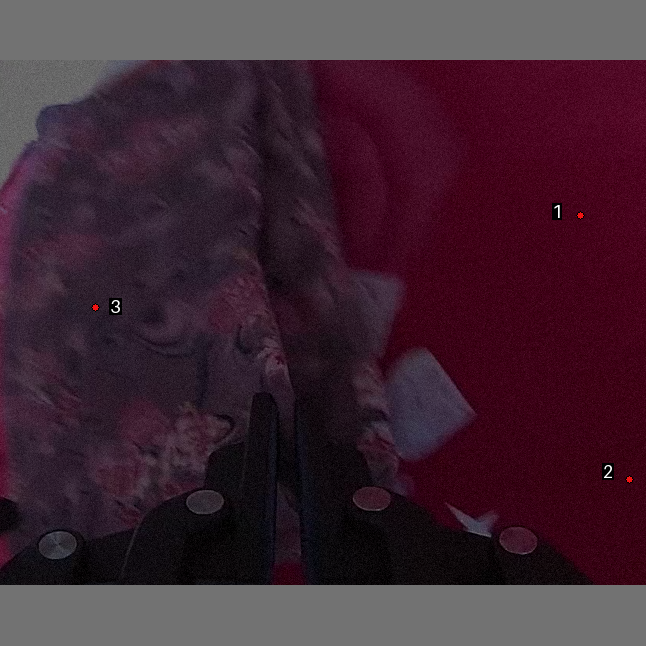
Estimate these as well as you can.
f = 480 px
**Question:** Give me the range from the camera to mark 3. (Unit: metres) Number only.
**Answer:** 0.193

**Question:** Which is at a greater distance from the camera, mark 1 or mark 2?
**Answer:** mark 1

